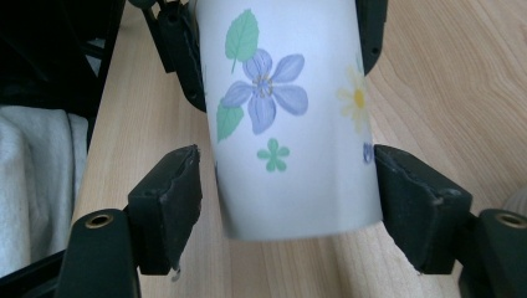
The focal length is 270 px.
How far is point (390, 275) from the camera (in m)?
0.139
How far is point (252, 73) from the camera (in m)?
0.070
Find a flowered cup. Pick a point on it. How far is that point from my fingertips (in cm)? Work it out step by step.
Where the fingertips would meet: at (284, 164), depth ≈ 11.2 cm
Flowered cup: at (280, 46), depth ≈ 6.9 cm
Ahead = object depth − fingertip depth = 6.9 − 11.2 = -4.3 cm
Right of the fingertips ≈ -0.4 cm
Down from the fingertips ≈ -3.3 cm
Total distance = √(ahead² + right² + down²) = √((-4.3)² + (-0.4)² + (-3.3)²) = 5.4 cm
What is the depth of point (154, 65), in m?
0.260
